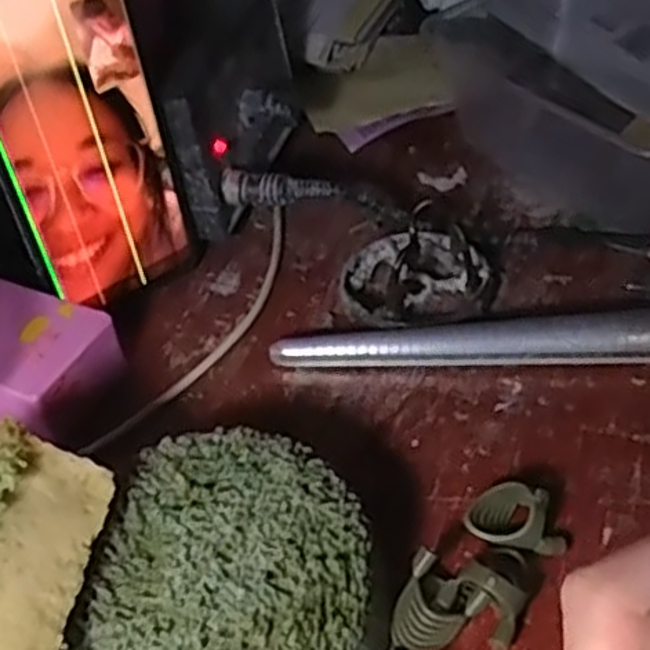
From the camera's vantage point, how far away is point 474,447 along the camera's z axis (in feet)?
1.166

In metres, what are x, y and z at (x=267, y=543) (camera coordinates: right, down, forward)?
(-0.018, 0.069, 0.279)

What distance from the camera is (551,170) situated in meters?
0.473

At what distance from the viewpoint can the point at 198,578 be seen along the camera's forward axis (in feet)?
0.896

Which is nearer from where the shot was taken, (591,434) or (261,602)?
(261,602)

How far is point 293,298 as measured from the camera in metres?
0.425

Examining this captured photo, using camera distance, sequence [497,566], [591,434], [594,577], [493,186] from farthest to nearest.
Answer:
[493,186] → [591,434] → [497,566] → [594,577]

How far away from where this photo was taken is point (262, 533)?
282mm

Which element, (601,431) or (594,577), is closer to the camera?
(594,577)

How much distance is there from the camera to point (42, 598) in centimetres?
25.5

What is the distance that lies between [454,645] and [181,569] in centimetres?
9.6

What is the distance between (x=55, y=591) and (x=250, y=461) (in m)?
0.077

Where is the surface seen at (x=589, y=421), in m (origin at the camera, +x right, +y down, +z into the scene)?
(0.106, 0.039, 0.362)

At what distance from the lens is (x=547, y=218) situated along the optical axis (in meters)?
0.450

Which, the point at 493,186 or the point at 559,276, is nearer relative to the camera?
the point at 559,276

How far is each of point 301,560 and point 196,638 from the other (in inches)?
1.52

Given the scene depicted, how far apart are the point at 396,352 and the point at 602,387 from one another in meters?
0.086

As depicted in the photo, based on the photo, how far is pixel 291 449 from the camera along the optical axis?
306 mm

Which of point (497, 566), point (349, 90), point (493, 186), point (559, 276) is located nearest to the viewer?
point (497, 566)

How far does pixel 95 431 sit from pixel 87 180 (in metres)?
0.108

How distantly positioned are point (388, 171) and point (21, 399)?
0.236 metres

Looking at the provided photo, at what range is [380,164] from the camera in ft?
1.621

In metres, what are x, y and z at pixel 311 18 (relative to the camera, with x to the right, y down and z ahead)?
(-0.008, -0.178, 0.526)
